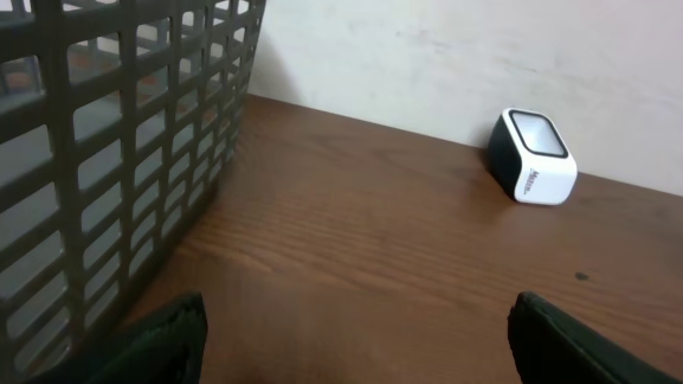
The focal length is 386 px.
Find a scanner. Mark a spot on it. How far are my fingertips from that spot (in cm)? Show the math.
Where the fingertips would meet: pixel (352, 312), depth ≈ 9.5 cm
Scanner: pixel (532, 157), depth ≈ 48.9 cm
Ahead = object depth - fingertip depth = 48.9 - 9.5 = 39.4 cm
Right of the fingertips ≈ 22.6 cm
Down from the fingertips ≈ -5.8 cm
Straight-line distance = √(ahead² + right² + down²) = √(39.4² + 22.6² + (-5.8)²) = 45.8 cm
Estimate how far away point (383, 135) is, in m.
0.593
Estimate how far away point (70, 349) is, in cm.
19.1
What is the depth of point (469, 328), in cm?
31.8
